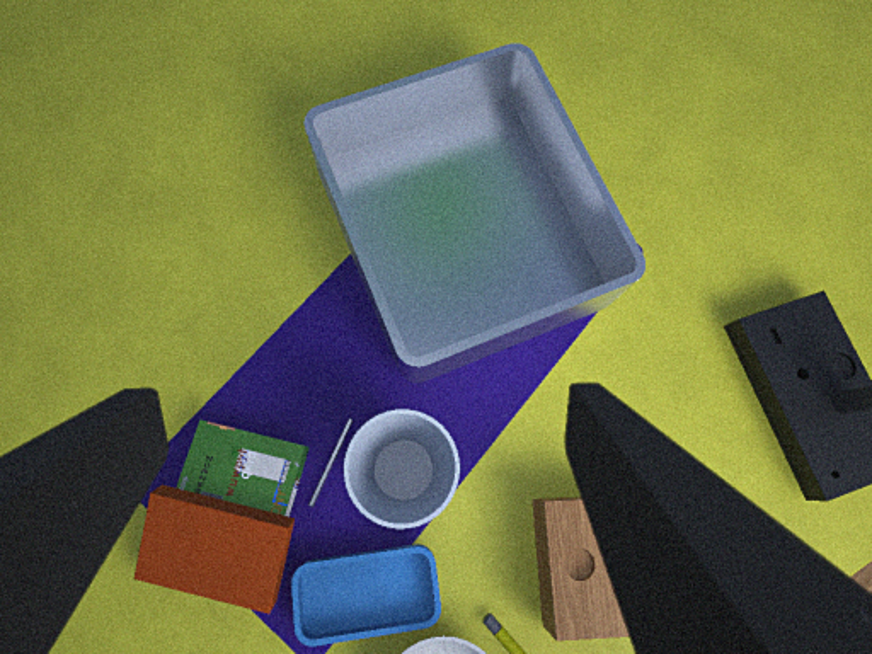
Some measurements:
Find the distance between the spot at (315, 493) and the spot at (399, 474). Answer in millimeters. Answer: 74
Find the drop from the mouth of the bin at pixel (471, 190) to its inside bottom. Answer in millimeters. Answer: 71
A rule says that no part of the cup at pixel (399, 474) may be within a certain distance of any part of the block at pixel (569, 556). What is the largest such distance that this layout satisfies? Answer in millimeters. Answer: 82
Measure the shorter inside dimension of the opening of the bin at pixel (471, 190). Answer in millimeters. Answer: 210
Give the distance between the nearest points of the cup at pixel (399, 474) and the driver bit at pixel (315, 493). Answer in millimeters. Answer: 30
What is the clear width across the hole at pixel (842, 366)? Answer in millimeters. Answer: 25
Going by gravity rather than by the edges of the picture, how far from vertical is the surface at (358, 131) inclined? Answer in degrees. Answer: 0
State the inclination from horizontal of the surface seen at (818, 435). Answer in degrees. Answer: 0
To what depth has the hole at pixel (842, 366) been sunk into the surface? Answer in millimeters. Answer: 5
